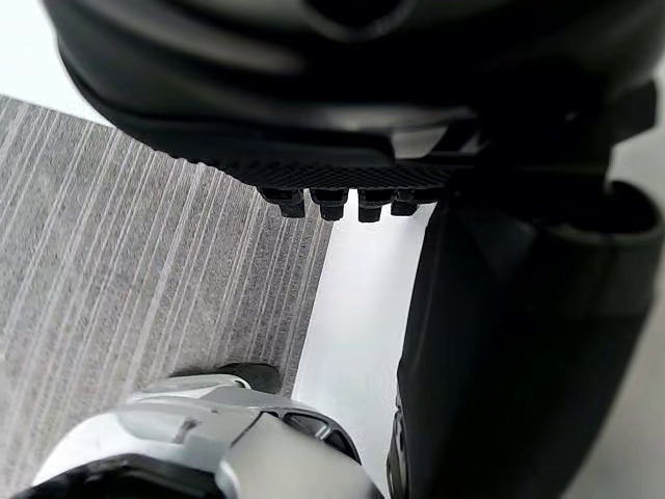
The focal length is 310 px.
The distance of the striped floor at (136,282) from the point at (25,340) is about 186 mm.
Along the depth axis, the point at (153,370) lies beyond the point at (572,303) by 485 mm.
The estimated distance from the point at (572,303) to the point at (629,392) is 70 mm.
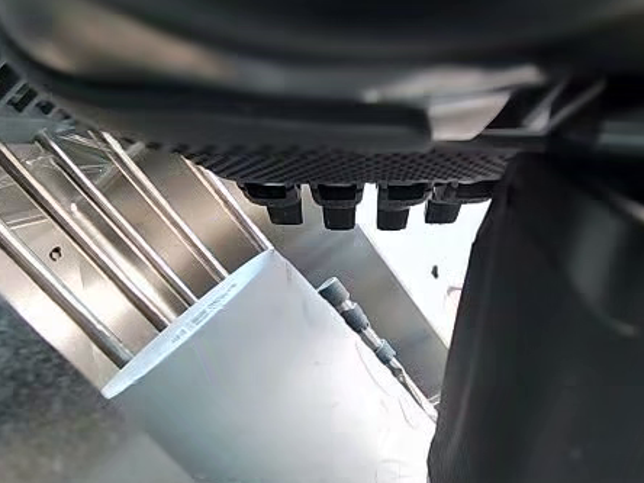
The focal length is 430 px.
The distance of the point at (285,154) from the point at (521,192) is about 34 mm.
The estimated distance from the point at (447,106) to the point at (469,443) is 46 mm.
